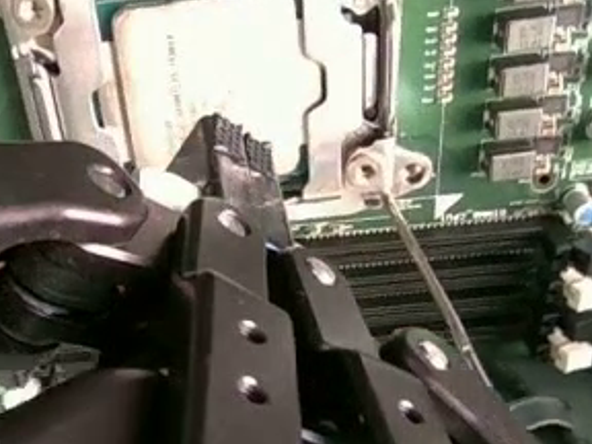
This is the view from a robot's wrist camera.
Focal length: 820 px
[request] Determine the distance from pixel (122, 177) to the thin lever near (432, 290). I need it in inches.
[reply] Around 4.5 in, point to point.
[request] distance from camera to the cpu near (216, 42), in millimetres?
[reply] Somewhere near 180 mm.
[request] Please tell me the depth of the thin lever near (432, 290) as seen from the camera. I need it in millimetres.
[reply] The depth is 214 mm.
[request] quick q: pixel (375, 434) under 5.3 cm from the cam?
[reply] nope
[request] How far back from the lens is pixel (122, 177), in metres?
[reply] That's 0.120 m.
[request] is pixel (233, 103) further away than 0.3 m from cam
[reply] nope
